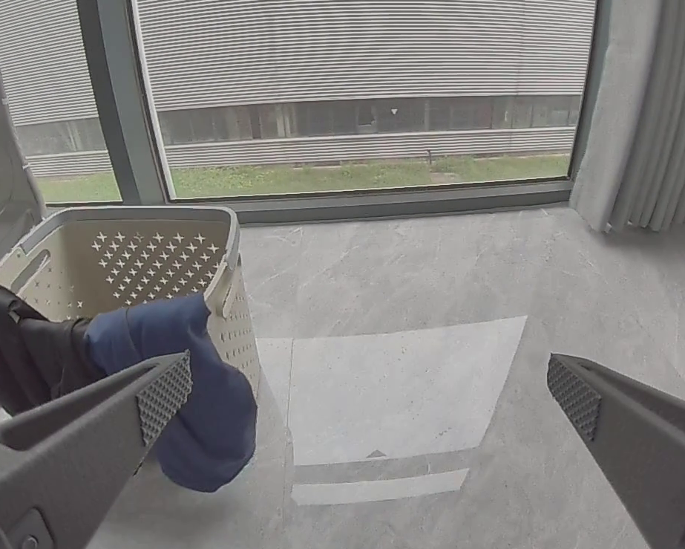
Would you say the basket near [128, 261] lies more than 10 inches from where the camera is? yes
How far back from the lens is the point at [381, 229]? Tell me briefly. 45.6 inches or so.
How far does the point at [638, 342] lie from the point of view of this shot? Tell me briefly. It's roughly 29.6 inches from the lens.
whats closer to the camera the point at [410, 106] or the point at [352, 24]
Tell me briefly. The point at [352, 24], by the look of it.
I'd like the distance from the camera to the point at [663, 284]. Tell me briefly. I'd estimate 34.0 inches.
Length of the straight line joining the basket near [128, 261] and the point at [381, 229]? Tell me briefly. About 28.1 inches.
